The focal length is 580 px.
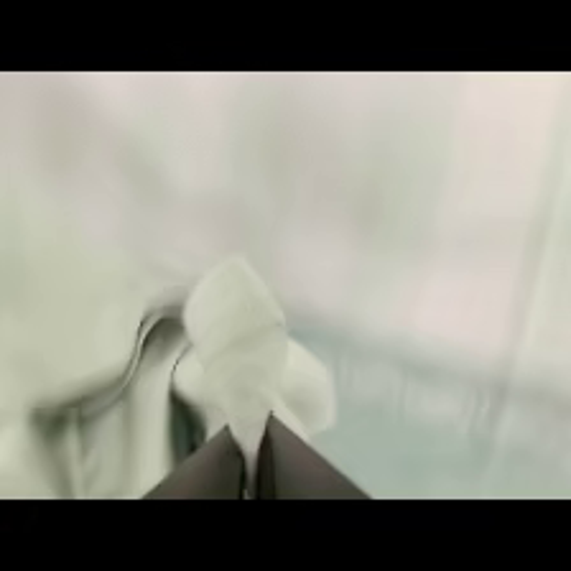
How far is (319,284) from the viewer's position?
0.945 feet

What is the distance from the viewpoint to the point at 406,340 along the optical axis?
0.868 feet

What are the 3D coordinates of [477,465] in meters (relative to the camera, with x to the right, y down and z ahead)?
(0.097, 0.062, 0.248)

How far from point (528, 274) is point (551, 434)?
6.5 centimetres

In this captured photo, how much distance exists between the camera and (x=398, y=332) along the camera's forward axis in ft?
0.875

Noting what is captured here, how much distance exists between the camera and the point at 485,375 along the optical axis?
245mm

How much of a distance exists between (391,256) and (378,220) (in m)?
0.017

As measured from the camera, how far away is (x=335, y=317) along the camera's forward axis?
0.929ft

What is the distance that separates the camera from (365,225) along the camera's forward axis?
0.272 m

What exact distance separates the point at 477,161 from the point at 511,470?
0.127 meters

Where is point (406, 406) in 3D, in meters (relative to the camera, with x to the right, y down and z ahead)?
(0.071, 0.040, 0.263)

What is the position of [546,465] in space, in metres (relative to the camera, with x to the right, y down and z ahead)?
(0.120, 0.059, 0.235)

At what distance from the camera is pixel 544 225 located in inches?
8.94

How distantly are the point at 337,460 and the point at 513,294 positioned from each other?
0.106m

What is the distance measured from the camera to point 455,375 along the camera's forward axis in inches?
9.90

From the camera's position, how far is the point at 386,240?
0.879 ft

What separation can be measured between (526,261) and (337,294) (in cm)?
8.5

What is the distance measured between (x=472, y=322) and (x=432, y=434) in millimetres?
52
